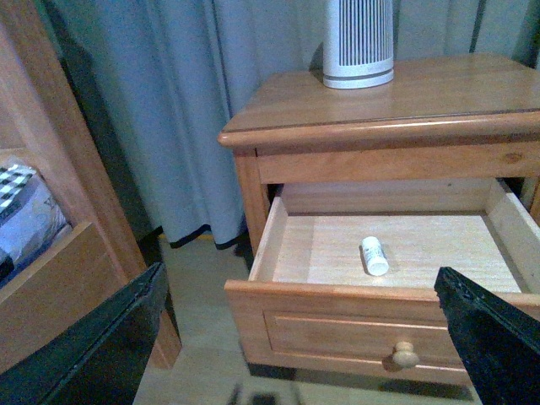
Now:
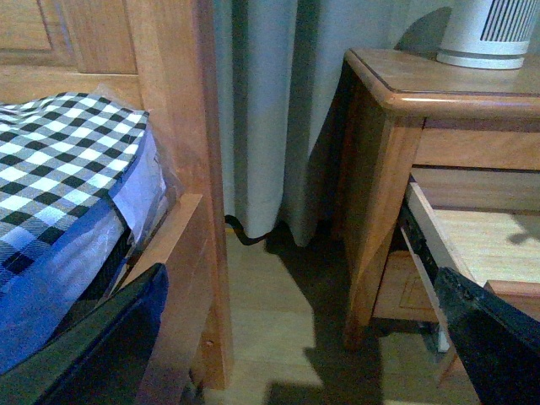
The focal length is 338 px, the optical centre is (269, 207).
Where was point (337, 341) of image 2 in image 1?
hidden
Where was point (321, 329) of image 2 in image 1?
hidden
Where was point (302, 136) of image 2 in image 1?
hidden
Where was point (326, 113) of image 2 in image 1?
hidden
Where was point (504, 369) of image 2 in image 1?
on the gripper
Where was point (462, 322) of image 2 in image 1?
on the gripper
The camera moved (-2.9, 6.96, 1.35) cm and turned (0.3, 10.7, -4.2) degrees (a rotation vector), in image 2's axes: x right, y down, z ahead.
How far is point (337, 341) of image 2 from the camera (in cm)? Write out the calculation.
In image 1: hidden, so can't triangulate
Estimated depth ≈ 66.4 cm
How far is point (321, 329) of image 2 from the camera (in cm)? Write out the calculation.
In image 1: hidden, so can't triangulate
Estimated depth ≈ 68.9 cm
